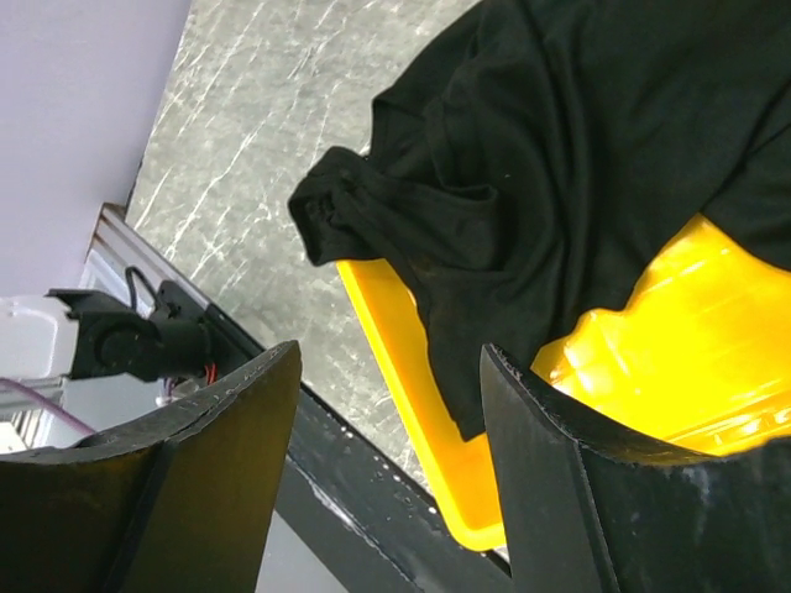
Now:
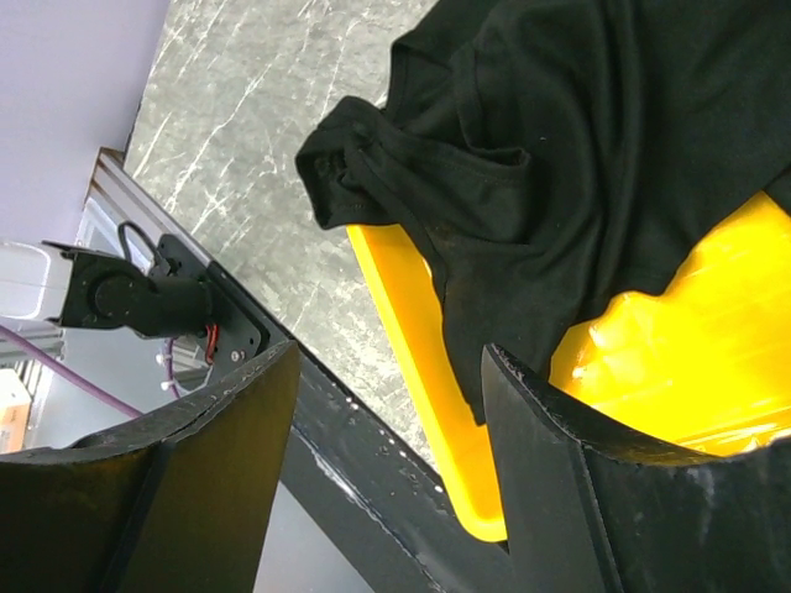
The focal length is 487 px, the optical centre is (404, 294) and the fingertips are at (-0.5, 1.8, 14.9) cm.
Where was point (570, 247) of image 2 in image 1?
[538, 271]
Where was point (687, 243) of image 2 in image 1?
[641, 263]
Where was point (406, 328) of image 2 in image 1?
[394, 354]
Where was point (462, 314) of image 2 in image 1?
[445, 338]
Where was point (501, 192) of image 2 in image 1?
[473, 224]
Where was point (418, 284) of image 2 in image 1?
[404, 313]
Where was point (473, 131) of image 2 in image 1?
[446, 172]
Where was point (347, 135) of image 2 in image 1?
[335, 180]
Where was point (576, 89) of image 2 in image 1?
[532, 133]
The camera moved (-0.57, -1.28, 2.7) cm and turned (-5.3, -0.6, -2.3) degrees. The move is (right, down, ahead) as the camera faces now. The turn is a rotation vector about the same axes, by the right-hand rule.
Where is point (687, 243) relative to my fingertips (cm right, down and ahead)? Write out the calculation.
In image 1: (641, 263)
Lens distortion: small
With the camera's turn undone = (641, 263) rotated by (5.3, 0.6, 2.3) degrees = (652, 227)
Parallax in x = 652 - 687 = -35 px
Pixels from centre = 652 - 404 = 248 px
Depth = (focal length · move right - pixels from centre · move ahead) / parallax = (487 · (-0.57) - 248 · 2.7) / (-35) = (-277.59 - 669.6) / (-35) = -947.19 / (-35) = 27.1 cm
Right of the camera ≈ 15.9 cm
Down from the camera ≈ -2.8 cm
Offset = (right, down, depth) - fingertips = (15.9, -2.8, 27.1) - (-0.5, 1.8, 14.9) = (16.4, -4.6, 12.2) cm
Would the fingertips close on that exact spot? no
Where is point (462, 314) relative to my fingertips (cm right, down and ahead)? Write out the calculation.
In image 1: (445, 338)
Lens distortion: small
With the camera's turn undone = (445, 338) rotated by (5.3, 0.6, 2.3) degrees = (449, 295)
Parallax in y = 295 - 314 = -19 px
Pixels from centre = 295 - 294 = 1 px
Depth = (focal length · move down - pixels from centre · move ahead) / parallax = (487 · (-1.28) - 1 · 2.7) / (-19) = (-623.36 - 2.7) / (-19) = -626.06 / (-19) = 33.0 cm
Right of the camera = (x - centre x) · depth / focal length = (462 - 404) · 33.0 / 487 = 3.9 cm
Down from the camera = (y - centre y) · depth / focal length = (314 - 294) · 33.0 / 487 = 1.4 cm
Offset = (right, down, depth) - fingertips = (3.9, 1.4, 33.0) - (-0.5, 1.8, 14.9) = (4.4, -0.4, 18.1) cm
Would the fingertips close on that exact spot? no
